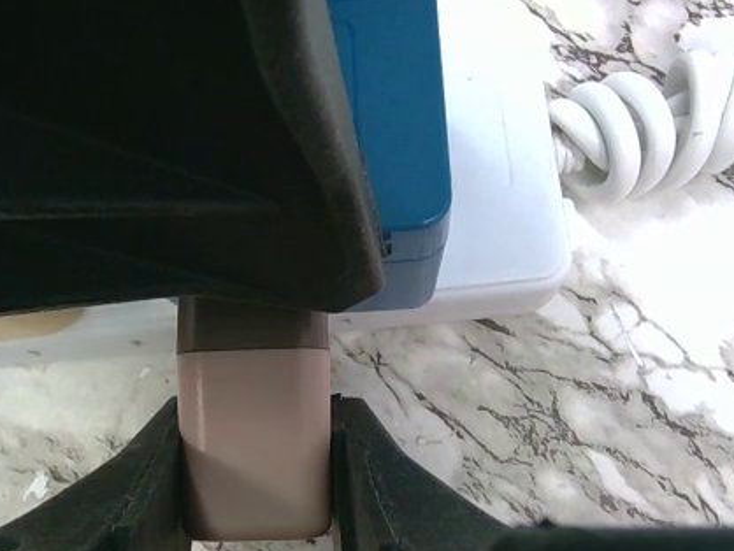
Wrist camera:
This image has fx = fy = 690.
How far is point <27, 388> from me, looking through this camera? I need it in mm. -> The depth is 191 mm.
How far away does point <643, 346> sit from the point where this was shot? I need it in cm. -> Depth: 18.5 cm.
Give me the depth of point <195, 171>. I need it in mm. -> Somewhere near 70 mm.
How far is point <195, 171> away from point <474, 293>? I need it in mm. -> Looks like 102 mm.
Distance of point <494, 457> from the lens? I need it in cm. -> The depth is 17.9 cm.
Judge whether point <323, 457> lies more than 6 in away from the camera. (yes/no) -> No
